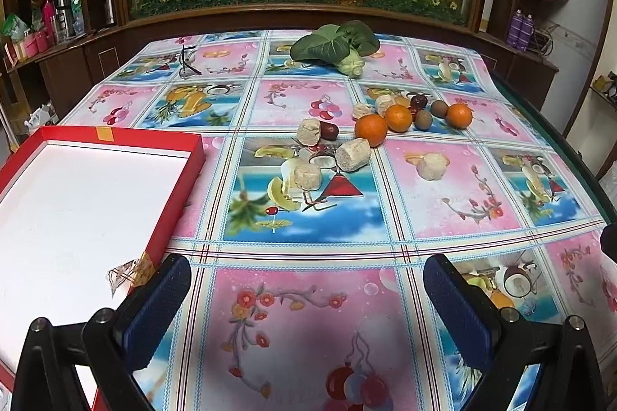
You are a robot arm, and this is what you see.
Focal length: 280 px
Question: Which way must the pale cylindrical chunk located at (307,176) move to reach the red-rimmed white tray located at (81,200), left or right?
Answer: left

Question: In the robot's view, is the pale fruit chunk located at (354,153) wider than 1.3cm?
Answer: yes

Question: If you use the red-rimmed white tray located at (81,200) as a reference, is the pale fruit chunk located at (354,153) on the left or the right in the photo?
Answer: right

